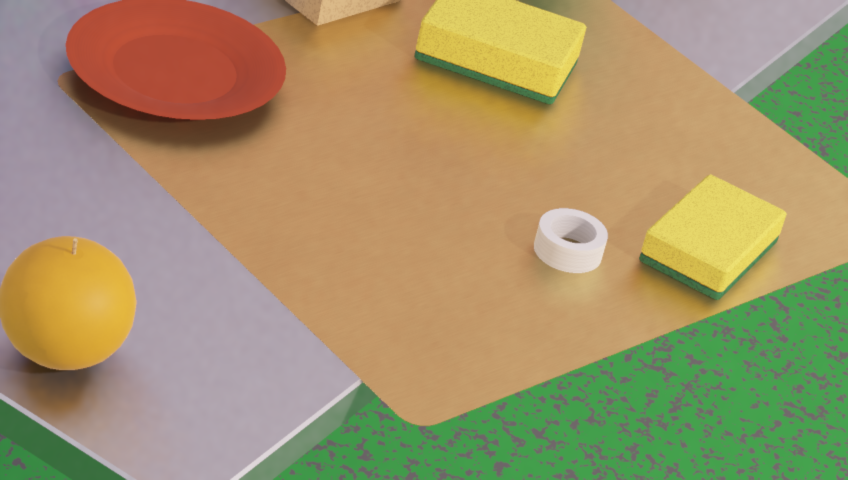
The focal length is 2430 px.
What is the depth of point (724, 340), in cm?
321.1
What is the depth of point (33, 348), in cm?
142.8
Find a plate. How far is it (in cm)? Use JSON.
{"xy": [176, 58], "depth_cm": 175.3}
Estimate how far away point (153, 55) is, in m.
1.751
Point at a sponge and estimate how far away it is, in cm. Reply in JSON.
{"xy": [502, 44], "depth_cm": 179.2}
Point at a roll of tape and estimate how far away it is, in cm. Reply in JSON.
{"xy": [566, 250], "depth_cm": 162.8}
